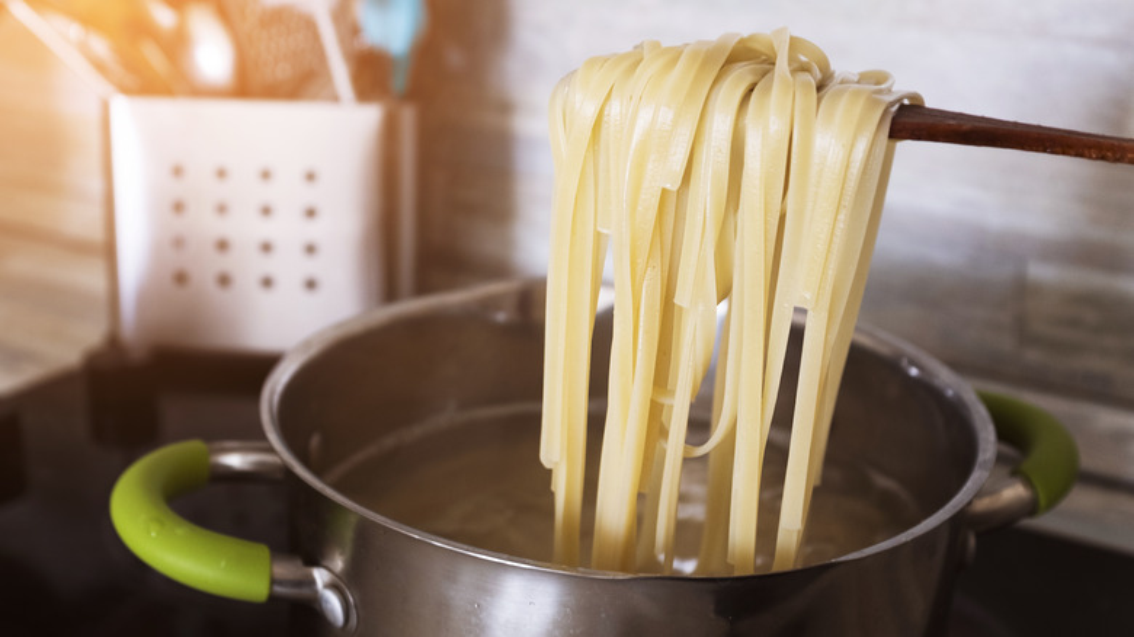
Which one's further back, the cooked pasta or the white utensil holder?
white utensil holder

Nearer to camera: the wooden spoon, or the spot at pixel (987, 96)?
wooden spoon

Give me the depth of the spot at pixel (481, 345). In meters, please.
0.604

Camera-to-spot at pixel (1056, 460) range in meters?
0.518

Checking: how far is the white utensil holder at (255, 218) from the cooked pasta at (688, 247) in meters?
0.275

